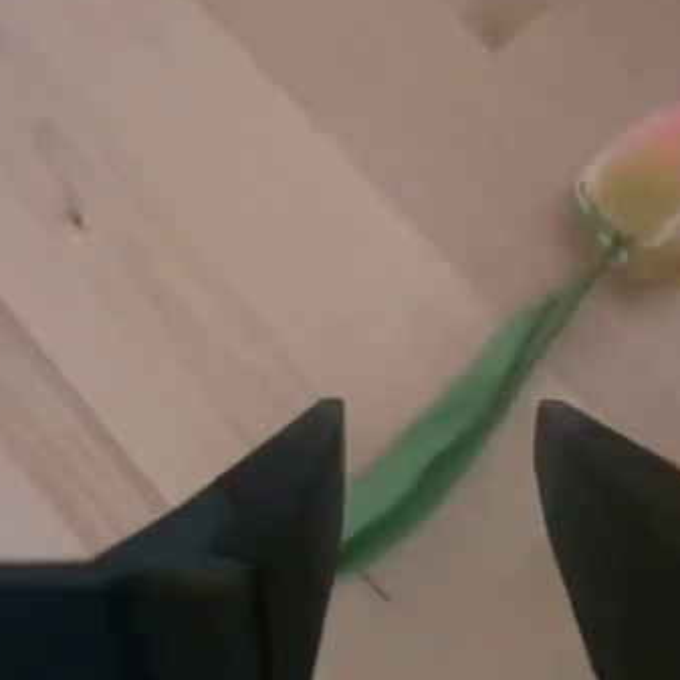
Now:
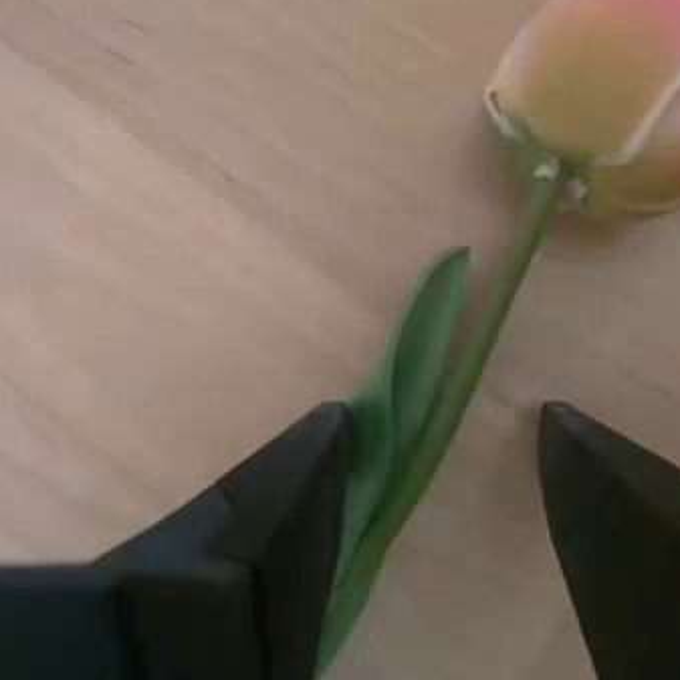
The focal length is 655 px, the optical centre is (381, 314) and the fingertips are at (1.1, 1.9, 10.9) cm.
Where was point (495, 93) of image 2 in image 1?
[582, 183]
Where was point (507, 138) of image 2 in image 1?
[584, 213]
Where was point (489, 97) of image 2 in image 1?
[578, 185]
